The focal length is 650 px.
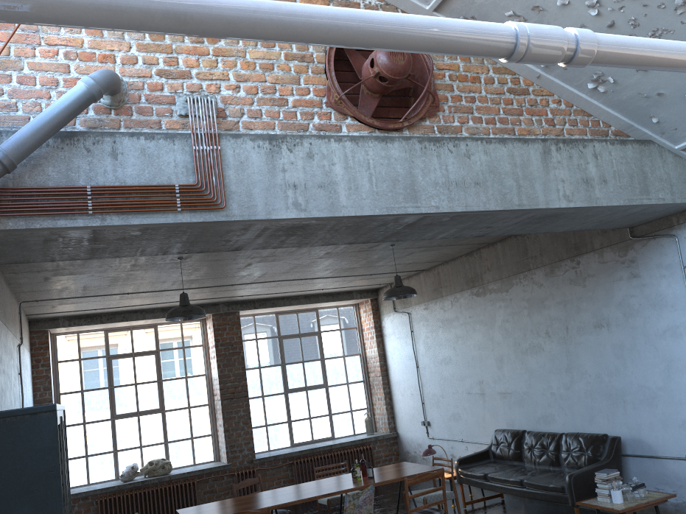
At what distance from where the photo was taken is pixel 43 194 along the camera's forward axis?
4.28 meters

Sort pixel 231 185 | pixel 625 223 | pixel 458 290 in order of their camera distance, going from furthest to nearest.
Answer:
pixel 458 290 > pixel 625 223 > pixel 231 185

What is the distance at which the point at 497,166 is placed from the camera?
225 inches

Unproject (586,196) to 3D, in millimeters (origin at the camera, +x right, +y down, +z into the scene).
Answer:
(2259, -565, 6027)

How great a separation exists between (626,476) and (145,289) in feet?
23.7

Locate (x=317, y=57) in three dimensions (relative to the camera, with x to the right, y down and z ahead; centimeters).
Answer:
(-21, -164, 540)

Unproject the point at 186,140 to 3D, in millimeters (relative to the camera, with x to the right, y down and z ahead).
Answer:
(-1129, -841, 4733)

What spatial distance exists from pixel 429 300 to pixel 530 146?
651 centimetres

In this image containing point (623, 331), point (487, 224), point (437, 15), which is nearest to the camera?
point (437, 15)

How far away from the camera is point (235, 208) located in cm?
476

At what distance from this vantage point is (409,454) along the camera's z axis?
43.6 ft

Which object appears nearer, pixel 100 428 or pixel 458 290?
pixel 458 290

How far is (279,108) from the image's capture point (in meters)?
5.18

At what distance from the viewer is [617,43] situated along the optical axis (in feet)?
6.40

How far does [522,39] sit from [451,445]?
35.5 ft

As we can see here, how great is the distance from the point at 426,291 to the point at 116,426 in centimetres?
644

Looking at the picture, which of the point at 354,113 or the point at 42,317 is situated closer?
the point at 354,113

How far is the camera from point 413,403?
13.0 metres

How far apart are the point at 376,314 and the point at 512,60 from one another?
40.9 feet

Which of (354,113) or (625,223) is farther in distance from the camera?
(625,223)

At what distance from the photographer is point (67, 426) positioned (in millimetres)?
12245

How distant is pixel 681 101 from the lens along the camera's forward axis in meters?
5.91

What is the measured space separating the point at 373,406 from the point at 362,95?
32.8ft
